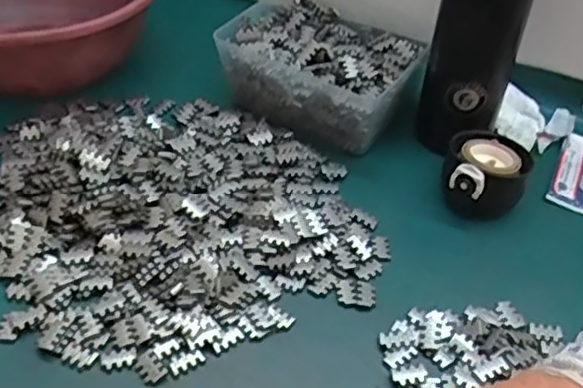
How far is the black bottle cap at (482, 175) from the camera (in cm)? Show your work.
Endpoints: (442, 167), (533, 166)
True size ≈ 6.7 cm
Apparent size = √((533 − 442)² + (167 − 166)²) = 91 px
Focal length ≈ 690 px
Distance from the camera = focal length × true size ÷ apparent size = 690 × 6.7 ÷ 91 = 50.8 cm
